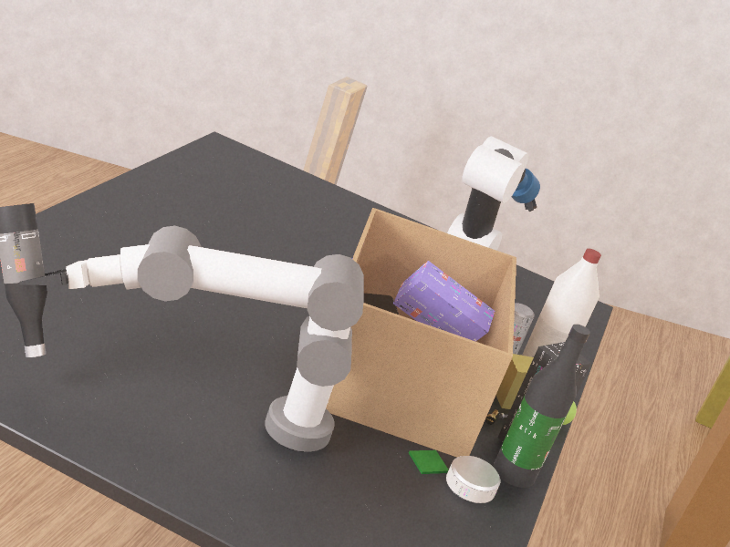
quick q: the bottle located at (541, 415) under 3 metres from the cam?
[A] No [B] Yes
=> B
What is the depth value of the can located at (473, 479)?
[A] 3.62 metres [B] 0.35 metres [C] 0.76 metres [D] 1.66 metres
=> D
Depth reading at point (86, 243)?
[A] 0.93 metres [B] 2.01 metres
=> B
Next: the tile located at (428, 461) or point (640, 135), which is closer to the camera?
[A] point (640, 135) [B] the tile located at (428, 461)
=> B
